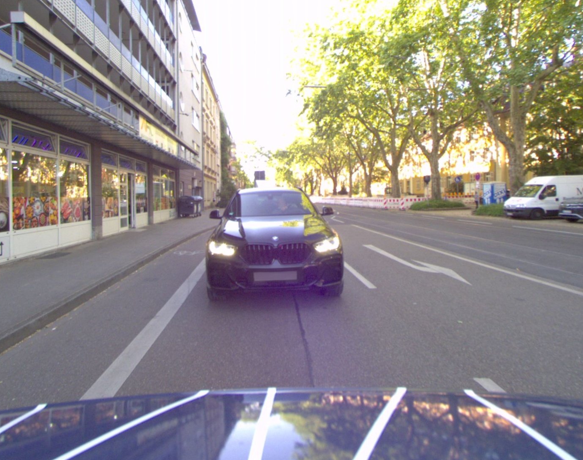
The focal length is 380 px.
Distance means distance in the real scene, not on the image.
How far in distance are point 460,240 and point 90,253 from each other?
11.2 metres

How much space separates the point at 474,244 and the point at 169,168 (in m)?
16.3

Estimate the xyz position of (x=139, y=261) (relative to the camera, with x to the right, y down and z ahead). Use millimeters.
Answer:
(-3749, 734, 9318)

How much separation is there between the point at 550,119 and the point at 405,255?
2859 cm

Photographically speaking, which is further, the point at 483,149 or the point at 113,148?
the point at 483,149

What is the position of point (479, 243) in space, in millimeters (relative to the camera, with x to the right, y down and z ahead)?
(5838, 355, 12415)

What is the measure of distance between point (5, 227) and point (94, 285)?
2559 mm

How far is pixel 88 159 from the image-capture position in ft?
37.1

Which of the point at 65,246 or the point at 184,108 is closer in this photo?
the point at 65,246

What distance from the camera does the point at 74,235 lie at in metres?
10.5

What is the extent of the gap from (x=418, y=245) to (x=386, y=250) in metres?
1.38

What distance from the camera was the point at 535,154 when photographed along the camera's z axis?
33.8 metres

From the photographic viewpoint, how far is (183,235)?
14.9 metres

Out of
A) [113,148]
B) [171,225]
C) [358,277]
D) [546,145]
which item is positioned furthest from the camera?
[546,145]

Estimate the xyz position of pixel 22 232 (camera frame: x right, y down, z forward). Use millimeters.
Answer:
(-5900, 47, 8121)

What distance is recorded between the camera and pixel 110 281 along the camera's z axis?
7.10m

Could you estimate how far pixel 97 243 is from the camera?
11.8m

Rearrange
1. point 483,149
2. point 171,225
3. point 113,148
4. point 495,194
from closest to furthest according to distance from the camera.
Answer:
point 113,148
point 171,225
point 495,194
point 483,149

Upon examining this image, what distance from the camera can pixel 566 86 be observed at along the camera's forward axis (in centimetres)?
2557

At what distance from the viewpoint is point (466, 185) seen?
4523 cm

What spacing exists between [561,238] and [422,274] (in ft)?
27.2

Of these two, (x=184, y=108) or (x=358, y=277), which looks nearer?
(x=358, y=277)

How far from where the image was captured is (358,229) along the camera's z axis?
692 inches
